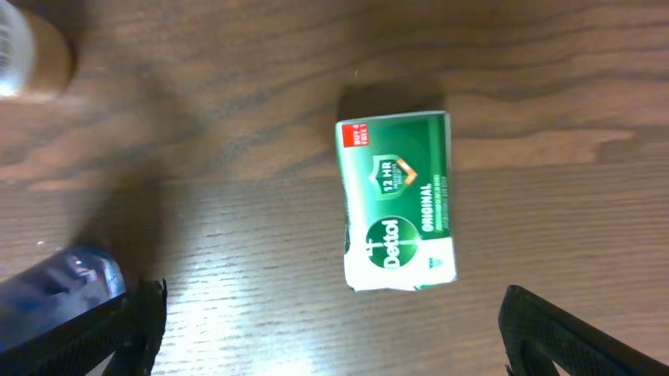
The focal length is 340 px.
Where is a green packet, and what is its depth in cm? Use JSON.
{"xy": [393, 146], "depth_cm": 16.2}
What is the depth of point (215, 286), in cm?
20.1
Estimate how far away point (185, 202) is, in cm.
19.4
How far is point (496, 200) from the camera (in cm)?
19.5
